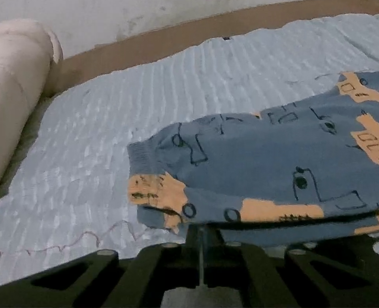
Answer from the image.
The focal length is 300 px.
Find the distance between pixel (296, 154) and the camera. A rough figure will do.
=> Approx. 19 centimeters.
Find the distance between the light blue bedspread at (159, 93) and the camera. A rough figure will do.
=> Approx. 44 centimeters.
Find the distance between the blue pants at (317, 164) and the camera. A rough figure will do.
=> Approx. 18 centimeters.
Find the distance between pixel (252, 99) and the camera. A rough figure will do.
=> Approx. 34 centimeters.
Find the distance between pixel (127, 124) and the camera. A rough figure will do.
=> Approx. 38 centimeters.
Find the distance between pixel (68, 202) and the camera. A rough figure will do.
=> Approx. 27 centimeters.
